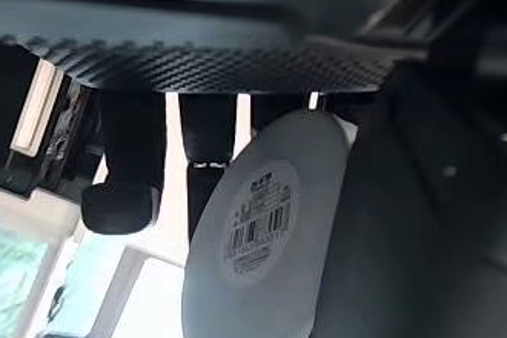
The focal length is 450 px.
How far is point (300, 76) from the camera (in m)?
0.09
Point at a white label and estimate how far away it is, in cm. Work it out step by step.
Pixel: (258, 214)
Endpoints: (239, 286), (280, 162)
Apparent size = √((280 − 239)² + (286 − 162)²) = 131 px
Real size ≈ 2.7 cm
Depth = focal length × real size ÷ apparent size = 450 × 2.7 ÷ 131 = 9.3 cm
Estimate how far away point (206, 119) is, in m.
0.15
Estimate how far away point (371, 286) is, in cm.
5.7
